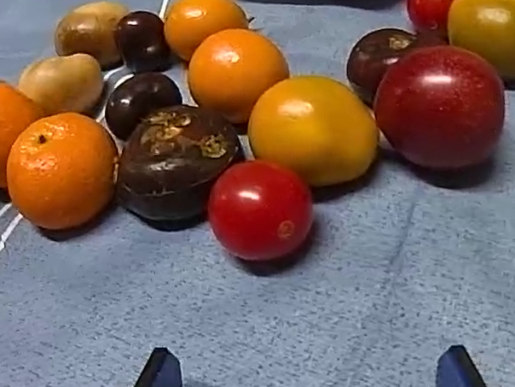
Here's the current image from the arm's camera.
the small red tomato at (259,212) how wide -> 0.029 meters
Tell me how far into the scene the small red tomato at (259,212) sits, measured from the camera. -> 0.142 meters
Let me know the depth of the dark wrinkly fruit at (179,150). -> 0.164 meters
